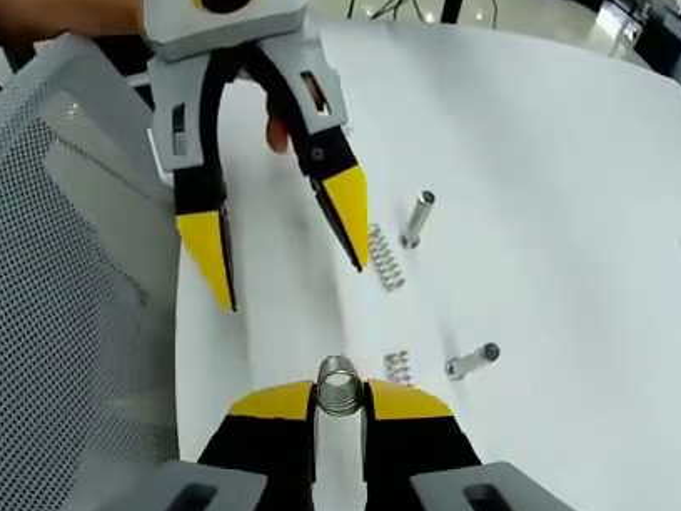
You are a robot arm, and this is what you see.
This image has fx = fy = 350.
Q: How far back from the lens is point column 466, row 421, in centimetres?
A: Estimated at 21.5 centimetres.
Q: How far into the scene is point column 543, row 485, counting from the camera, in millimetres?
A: About 188 millimetres from the camera.
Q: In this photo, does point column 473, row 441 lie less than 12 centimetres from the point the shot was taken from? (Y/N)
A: N
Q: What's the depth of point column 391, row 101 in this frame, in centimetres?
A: It's 36.8 centimetres away.
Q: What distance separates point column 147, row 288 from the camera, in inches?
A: Estimated at 11.3 inches.
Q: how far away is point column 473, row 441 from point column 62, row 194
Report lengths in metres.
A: 0.337 metres
